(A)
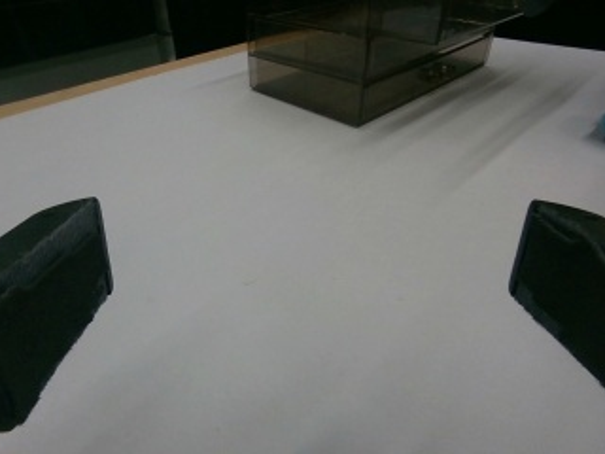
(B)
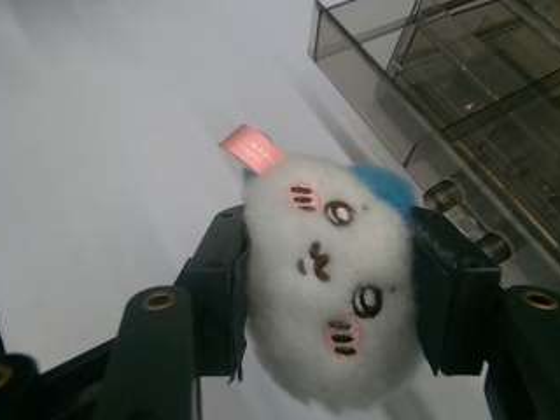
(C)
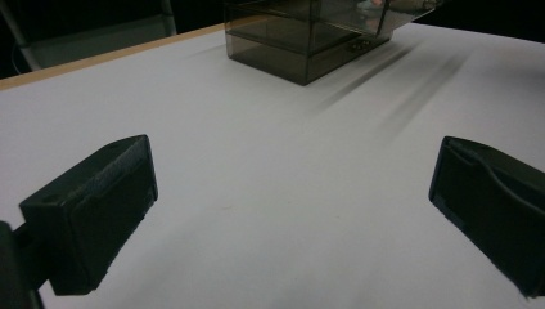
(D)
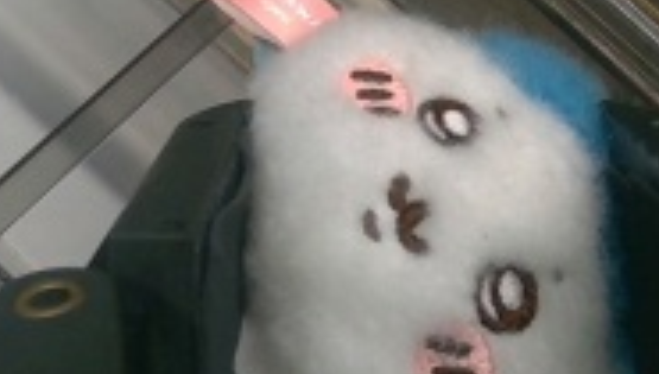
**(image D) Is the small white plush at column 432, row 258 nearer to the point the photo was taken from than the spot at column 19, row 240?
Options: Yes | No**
Yes

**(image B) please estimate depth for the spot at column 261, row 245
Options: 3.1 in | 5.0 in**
3.1 in

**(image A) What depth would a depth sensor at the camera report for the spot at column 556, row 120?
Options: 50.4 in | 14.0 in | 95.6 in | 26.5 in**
14.0 in

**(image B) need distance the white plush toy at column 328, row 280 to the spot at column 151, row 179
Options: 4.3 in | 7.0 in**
7.0 in

